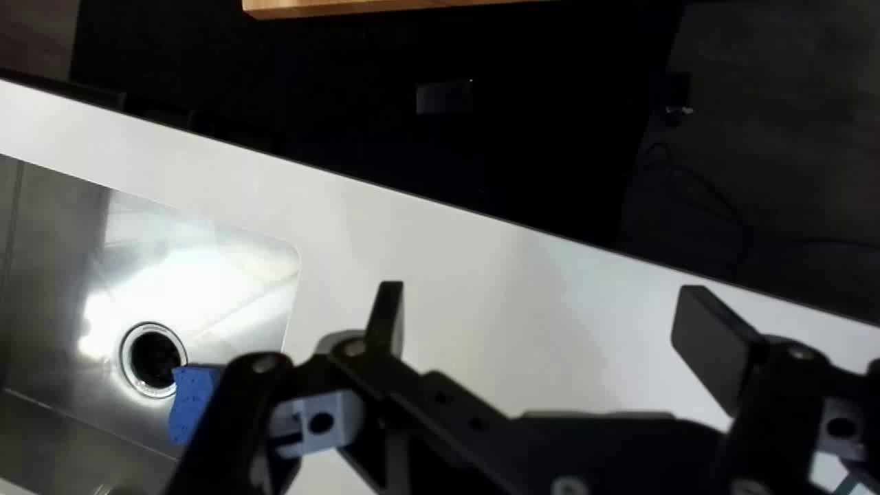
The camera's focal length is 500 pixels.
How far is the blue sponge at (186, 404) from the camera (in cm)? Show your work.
Actual size: about 12.5 cm
Opposite edges: (175, 442), (198, 365)
Size in pixels = sqrt((198 - 175)^2 + (442 - 365)^2) = 80 px
Depth = focal length * actual size / size in pixels = 500 * 12.5 / 80 = 78.1 cm
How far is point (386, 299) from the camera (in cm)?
14.2
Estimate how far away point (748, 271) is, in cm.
132.7
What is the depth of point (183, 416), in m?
0.737
